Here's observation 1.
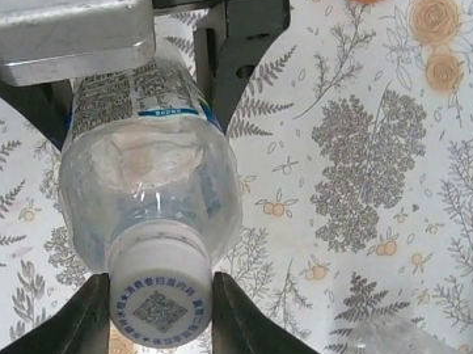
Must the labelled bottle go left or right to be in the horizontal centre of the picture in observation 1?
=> Right.
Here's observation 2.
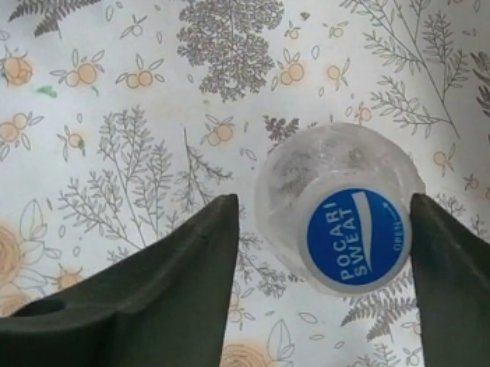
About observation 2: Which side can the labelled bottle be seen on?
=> Right.
